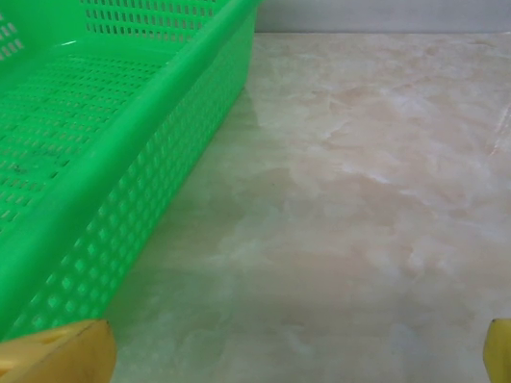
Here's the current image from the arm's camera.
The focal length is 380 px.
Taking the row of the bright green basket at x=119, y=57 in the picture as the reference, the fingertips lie below it.
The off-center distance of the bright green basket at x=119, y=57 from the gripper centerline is 161 millimeters to the left.
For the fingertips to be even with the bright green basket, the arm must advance 293 millimeters.
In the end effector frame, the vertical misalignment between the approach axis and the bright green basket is 37 millimeters up.
